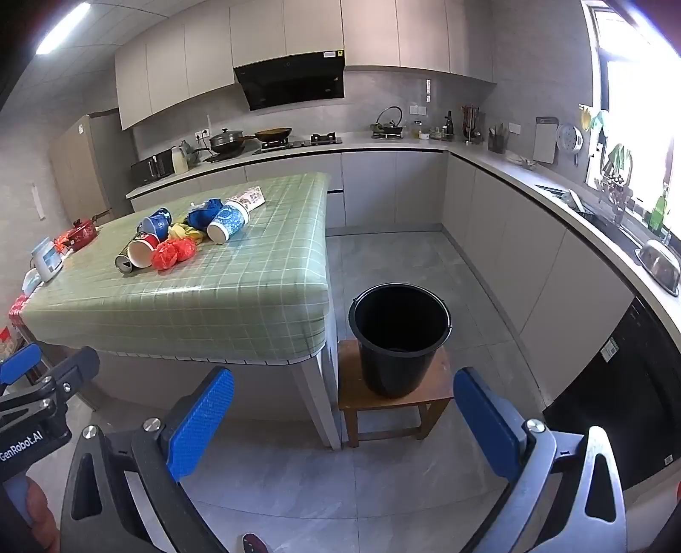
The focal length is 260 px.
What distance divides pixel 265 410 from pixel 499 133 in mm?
2507

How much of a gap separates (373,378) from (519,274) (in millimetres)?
1096

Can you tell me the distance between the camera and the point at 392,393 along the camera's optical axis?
22.86 inches

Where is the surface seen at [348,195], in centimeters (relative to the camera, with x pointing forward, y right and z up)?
(204.4, 4.6, 80.3)

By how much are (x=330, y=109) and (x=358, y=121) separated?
0.288 m

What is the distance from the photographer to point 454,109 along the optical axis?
1932mm

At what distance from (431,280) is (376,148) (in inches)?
42.89

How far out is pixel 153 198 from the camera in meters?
1.873

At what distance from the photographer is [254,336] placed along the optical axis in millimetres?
357

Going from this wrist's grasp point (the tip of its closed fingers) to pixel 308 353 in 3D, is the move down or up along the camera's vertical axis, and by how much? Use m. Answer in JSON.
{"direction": "down", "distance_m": 0.058}

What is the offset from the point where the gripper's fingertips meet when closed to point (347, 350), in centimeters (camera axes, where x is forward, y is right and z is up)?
(58.5, 1.3, -12.1)

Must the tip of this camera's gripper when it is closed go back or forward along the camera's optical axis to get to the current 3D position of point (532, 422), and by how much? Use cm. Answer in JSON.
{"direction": "back", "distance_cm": 6.2}

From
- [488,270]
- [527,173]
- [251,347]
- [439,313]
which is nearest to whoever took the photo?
[251,347]

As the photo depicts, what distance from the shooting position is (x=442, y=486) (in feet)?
2.171

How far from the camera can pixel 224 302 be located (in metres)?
0.326

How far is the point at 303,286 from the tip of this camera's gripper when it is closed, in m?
0.207

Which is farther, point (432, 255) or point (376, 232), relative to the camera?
point (376, 232)

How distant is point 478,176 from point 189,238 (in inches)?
66.16

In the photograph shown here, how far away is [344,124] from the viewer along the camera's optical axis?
6.841ft

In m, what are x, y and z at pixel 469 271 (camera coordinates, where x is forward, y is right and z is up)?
(1.798, 0.945, 0.165)

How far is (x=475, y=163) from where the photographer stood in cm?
142.0

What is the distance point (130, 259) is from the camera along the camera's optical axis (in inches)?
15.39

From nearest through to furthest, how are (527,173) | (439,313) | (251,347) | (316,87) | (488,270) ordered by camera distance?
(251,347) < (439,313) < (527,173) < (488,270) < (316,87)

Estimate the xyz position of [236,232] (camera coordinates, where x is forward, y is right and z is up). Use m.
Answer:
(0.468, -0.205, 0.118)

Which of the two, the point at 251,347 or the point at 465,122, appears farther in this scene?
the point at 465,122

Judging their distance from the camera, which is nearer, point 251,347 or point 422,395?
point 251,347

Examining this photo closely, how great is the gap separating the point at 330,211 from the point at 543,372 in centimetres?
193.0
